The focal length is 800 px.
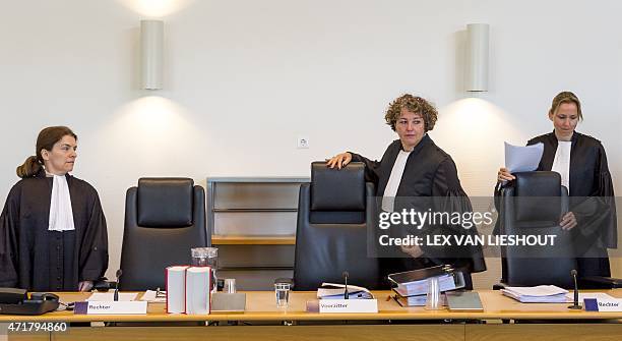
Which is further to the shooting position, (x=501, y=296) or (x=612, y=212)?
(x=612, y=212)

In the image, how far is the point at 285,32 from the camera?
5.36 metres

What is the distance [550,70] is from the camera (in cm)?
543

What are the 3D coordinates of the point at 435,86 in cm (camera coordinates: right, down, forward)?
(84, -57, 539)

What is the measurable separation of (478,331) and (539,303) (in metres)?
0.35

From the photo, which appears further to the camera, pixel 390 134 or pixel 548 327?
pixel 390 134

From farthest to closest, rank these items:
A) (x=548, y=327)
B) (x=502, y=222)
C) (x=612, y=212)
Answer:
1. (x=612, y=212)
2. (x=502, y=222)
3. (x=548, y=327)

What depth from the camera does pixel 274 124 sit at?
5379mm

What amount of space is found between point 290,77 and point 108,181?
1408 mm

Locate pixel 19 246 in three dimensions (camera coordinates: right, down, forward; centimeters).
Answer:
(-146, 38, 401)

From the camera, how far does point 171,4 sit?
17.5ft

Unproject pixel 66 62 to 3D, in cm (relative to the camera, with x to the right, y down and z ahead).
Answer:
(-162, -72, 530)

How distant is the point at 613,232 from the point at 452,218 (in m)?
1.41

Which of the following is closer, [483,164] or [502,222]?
[502,222]

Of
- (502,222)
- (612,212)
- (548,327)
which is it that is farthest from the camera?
(612,212)

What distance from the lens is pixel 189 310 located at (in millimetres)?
2926

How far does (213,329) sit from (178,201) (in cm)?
104

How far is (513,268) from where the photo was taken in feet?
12.7

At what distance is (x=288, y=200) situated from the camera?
215 inches

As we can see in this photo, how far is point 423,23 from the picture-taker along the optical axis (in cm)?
539

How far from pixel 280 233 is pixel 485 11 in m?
2.05

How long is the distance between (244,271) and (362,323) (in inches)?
93.4

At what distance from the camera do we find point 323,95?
5383mm
